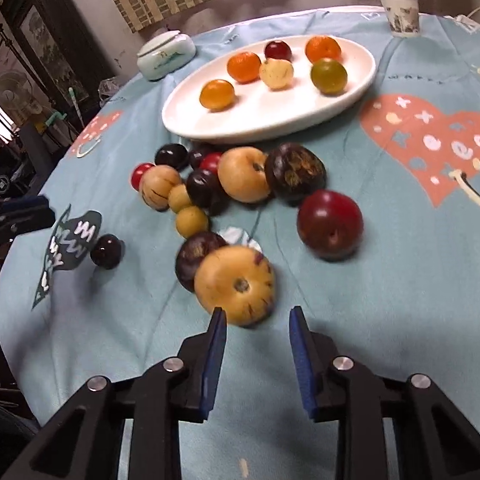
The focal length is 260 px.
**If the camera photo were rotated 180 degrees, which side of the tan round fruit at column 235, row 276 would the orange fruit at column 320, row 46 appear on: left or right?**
left

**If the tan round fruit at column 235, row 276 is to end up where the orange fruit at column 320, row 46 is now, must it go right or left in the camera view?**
right

